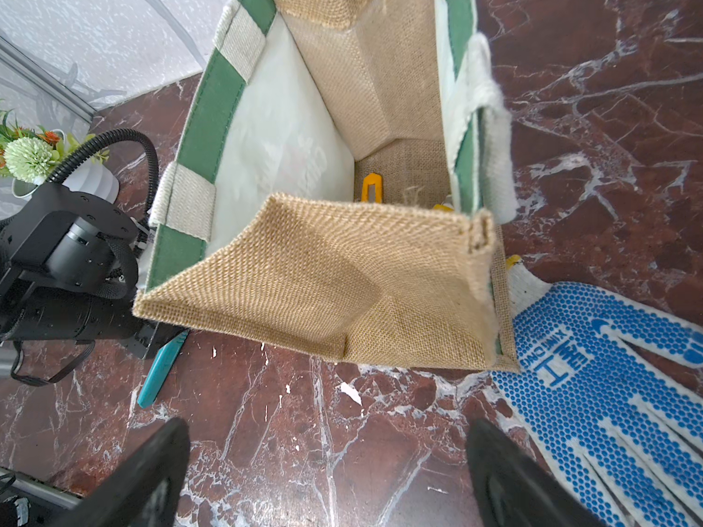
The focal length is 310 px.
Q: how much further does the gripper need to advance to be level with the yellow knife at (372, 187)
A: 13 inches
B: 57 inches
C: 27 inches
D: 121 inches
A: A
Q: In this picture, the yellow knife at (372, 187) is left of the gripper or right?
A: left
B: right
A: B
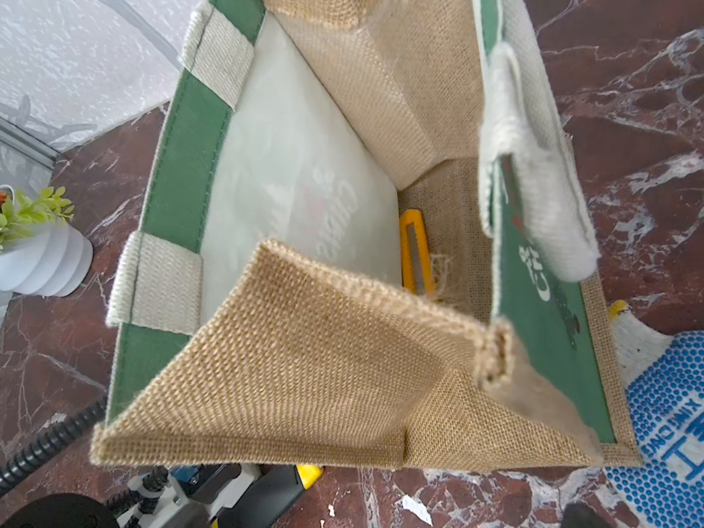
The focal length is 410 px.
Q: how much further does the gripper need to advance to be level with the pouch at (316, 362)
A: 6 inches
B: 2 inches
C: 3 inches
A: C
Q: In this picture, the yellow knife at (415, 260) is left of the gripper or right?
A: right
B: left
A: A
